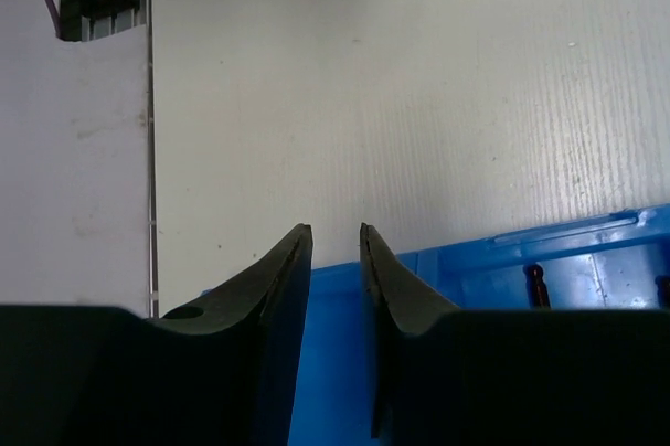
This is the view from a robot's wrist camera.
How far left/right must the TCP travel to sit in line with the blue bin near column 604, row 261? Use centimetres.
Right: 15.9 centimetres
I need the approach-axis distance from the fingertips to the blue bin near column 604, row 261. Use centimetres.
~5.0 centimetres
